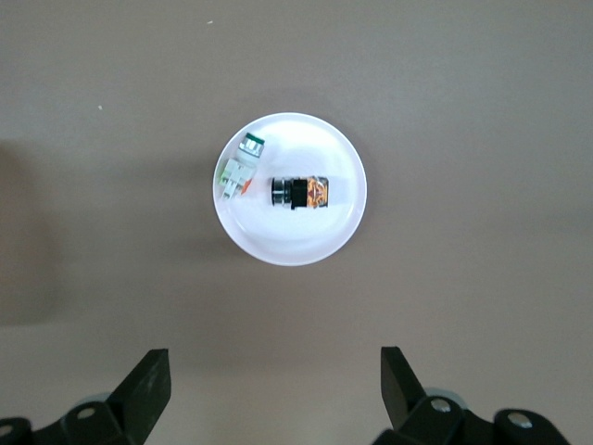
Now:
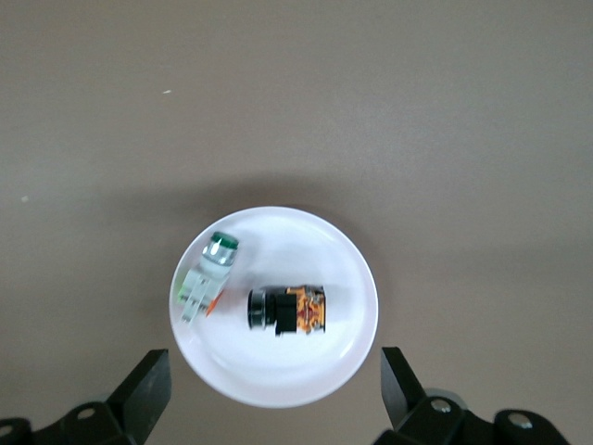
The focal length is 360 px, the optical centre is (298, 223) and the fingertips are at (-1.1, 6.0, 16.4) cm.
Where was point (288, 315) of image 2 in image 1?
[301, 193]
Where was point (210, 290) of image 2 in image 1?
[245, 174]
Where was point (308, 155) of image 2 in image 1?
[318, 75]
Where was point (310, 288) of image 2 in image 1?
[317, 177]
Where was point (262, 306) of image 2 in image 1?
[282, 188]
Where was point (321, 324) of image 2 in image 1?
[325, 201]
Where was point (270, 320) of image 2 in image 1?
[287, 198]
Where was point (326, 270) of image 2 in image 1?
[329, 165]
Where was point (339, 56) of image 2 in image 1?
out of view
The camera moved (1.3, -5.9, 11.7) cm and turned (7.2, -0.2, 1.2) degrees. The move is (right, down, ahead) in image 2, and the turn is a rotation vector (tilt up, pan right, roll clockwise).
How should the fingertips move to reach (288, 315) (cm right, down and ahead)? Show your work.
In image 1: (301, 193)
Lens distortion: small
With the camera's turn undone = (301, 193) rotated by (-7.2, 0.2, -1.2) degrees = (302, 238)
Shift in y = 238 - 315 = -77 px
Pixels from centre = 238 - 223 = 15 px
Depth = (focal length × move down - pixels from centre × move ahead) / shift = (360 × (-5.9) - 15 × 11.7) / (-77) = (-2124 - 175.5) / (-77) = -2299.5 / (-77) = 29.9 cm
Right of the camera = (x - centre x) × depth / focal length = (288 - 298) × 29.9 / 360 = -0.8 cm
Down from the camera = (y - centre y) × depth / focal length = (315 - 223) × 29.9 / 360 = 7.6 cm
Offset = (right, down, depth) - fingertips = (-0.8, 7.6, 29.9) - (-1.1, 6.0, 16.4) = (0.3, 1.6, 13.5) cm
Between the fingers? no
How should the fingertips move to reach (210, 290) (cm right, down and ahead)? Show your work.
In image 1: (245, 174)
Lens distortion: small
With the camera's turn undone = (245, 174) rotated by (-7.2, 0.2, -1.2) degrees = (246, 221)
Shift in y = 221 - 290 = -69 px
Pixels from centre = 221 - 223 = -2 px
Depth = (focal length × move down - pixels from centre × move ahead) / shift = (360 × (-5.9) - (-2) × 11.7) / (-69) = (-2124 - (-23.4)) / (-69) = -2100.6 / (-69) = 30.4 cm
Right of the camera = (x - centre x) × depth / focal length = (210 - 298) × 30.4 / 360 = -7.4 cm
Down from the camera = (y - centre y) × depth / focal length = (290 - 223) × 30.4 / 360 = 5.7 cm
Offset = (right, down, depth) - fingertips = (-7.4, 5.7, 30.4) - (-1.1, 6.0, 16.4) = (-6.3, -0.3, 14.0) cm
Between the fingers? no
